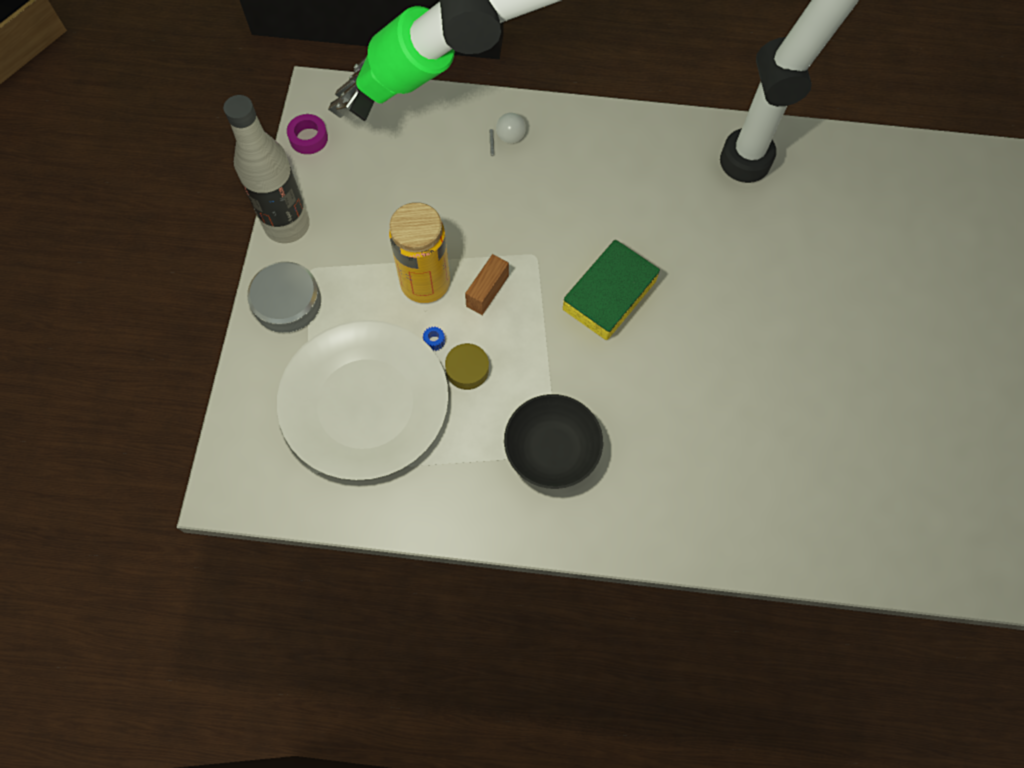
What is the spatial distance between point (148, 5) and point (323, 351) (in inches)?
74.62

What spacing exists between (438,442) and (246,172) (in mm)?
379

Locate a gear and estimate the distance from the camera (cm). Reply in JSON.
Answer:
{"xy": [434, 333], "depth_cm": 109.1}

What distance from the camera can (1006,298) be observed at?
1.13 m

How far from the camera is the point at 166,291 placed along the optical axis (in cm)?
214.7

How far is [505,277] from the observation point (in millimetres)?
1118

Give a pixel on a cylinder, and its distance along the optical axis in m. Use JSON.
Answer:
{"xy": [467, 366], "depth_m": 1.063}

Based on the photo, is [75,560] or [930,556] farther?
[75,560]

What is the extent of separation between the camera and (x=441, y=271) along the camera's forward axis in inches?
41.72

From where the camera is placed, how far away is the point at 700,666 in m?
1.84

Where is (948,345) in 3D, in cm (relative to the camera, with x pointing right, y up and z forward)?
(54.2, 4.8, 110.5)

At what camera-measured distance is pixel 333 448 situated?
103.7 centimetres

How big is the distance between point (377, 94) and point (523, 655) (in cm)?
127.6

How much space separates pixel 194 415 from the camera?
203.2cm

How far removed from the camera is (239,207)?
7.337ft

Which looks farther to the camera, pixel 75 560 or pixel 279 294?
pixel 75 560

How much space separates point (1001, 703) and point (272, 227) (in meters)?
1.71

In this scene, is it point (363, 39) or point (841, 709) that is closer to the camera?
point (841, 709)

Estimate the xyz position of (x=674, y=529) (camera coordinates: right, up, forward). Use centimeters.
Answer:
(18.5, -16.6, 101.5)
